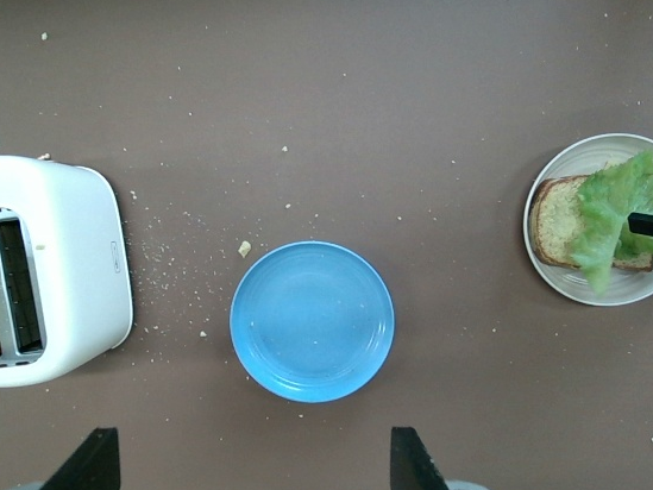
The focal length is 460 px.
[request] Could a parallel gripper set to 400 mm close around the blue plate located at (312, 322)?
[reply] Yes
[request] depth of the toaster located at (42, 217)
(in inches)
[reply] 16.6
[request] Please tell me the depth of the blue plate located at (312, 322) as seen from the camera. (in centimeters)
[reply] 57.3
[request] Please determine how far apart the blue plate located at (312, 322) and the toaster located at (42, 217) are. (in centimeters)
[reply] 32.0
